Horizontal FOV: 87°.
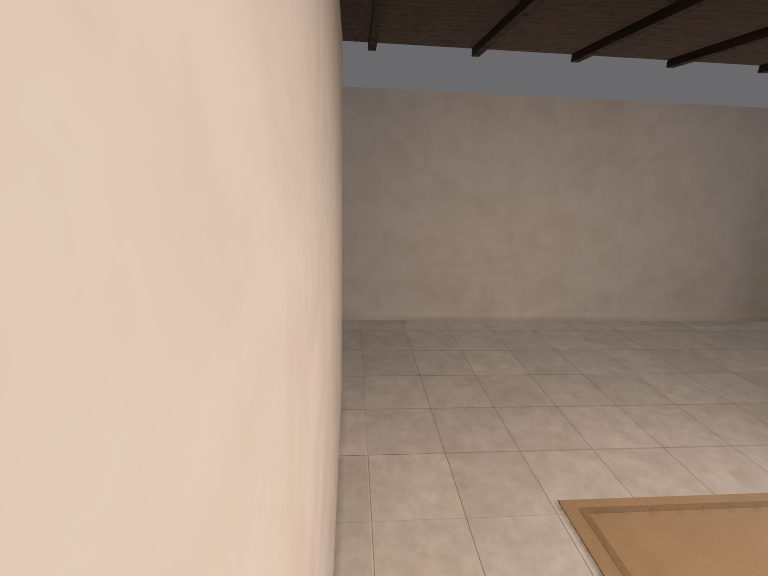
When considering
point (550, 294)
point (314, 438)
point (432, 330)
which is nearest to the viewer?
point (314, 438)

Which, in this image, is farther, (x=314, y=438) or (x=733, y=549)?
(x=733, y=549)

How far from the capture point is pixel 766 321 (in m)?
6.236

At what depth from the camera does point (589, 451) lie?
3198mm

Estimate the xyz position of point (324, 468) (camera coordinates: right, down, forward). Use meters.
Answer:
(-0.191, 0.579, 1.296)

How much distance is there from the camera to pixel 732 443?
3.354m

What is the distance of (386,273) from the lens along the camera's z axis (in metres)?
5.549

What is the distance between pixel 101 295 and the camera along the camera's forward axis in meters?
0.128

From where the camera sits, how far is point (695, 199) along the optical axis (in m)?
5.574

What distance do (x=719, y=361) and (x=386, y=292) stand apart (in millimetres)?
4144

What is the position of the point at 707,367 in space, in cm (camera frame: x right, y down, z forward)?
(374.5, 92.0, 467.2)

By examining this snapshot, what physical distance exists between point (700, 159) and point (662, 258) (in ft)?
4.519

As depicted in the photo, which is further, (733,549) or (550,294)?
(550,294)

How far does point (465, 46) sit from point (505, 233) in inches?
112.90

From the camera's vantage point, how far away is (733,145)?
212.34 inches

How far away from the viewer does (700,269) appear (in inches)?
231.95

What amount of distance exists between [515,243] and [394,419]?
3.201 metres

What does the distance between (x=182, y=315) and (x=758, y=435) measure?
482.9 centimetres

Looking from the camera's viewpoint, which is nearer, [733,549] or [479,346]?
[733,549]

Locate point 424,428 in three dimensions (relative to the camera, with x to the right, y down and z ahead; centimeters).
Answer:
(34.2, 118.7, 340.9)

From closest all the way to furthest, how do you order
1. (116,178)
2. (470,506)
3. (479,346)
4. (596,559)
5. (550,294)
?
(116,178)
(596,559)
(470,506)
(479,346)
(550,294)

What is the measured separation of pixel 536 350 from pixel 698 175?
335.7 centimetres

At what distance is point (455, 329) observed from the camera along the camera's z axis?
5.517 metres
